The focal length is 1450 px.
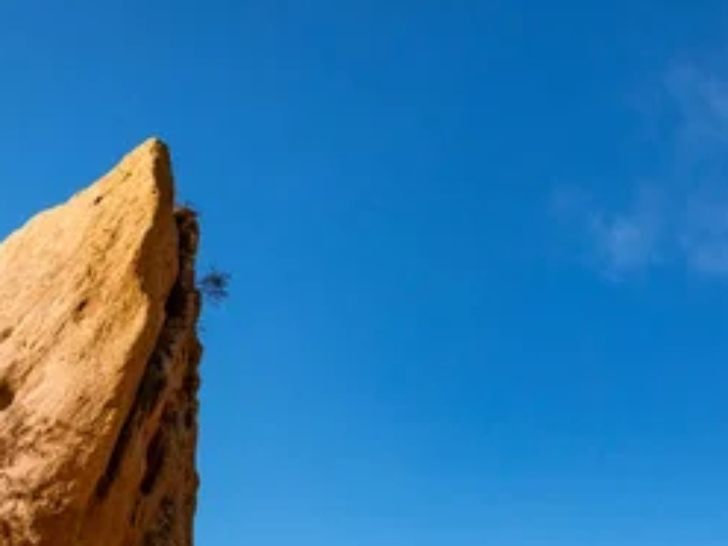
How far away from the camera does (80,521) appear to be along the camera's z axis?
65.0 ft

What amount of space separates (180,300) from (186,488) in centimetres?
305

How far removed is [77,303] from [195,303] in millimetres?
3095

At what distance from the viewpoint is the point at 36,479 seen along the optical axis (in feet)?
64.6

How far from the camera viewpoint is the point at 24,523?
19.7 m

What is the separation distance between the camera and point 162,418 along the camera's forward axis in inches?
883

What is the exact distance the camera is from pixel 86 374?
20167mm

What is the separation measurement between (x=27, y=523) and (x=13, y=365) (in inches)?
97.8

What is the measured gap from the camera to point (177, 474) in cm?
2263

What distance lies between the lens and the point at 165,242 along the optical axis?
2188 cm

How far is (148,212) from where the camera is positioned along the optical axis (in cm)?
2138

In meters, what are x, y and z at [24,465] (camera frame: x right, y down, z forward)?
(-4.62, 2.63, 19.92)

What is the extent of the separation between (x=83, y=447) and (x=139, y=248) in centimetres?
310

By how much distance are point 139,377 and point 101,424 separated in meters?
1.07

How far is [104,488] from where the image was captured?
20313 millimetres

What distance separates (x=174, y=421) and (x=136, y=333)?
9.46 ft

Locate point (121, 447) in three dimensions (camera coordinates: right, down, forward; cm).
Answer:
(-345, 250, 2076)

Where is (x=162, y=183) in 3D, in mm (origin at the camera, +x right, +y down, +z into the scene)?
(-3000, -1332, 21878)
